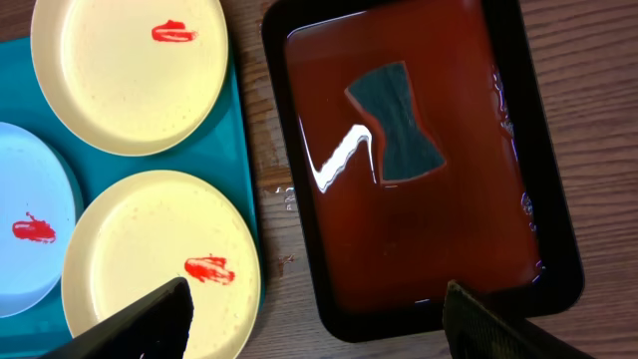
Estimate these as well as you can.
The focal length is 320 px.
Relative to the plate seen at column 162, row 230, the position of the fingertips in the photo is lower.
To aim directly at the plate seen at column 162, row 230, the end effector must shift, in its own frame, down.
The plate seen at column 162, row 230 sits 24.3 cm from the gripper's fingertips.
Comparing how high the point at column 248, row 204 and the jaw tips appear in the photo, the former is higher.
